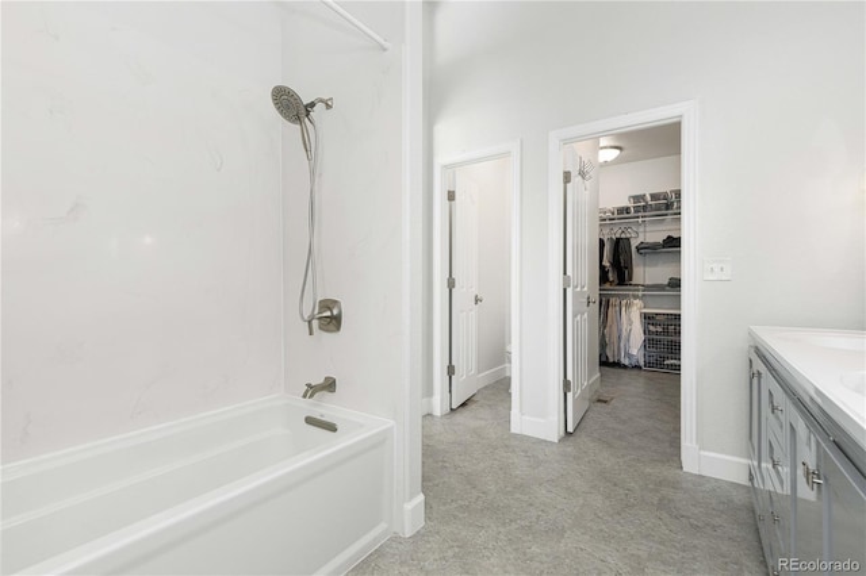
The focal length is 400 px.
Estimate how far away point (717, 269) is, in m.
2.240
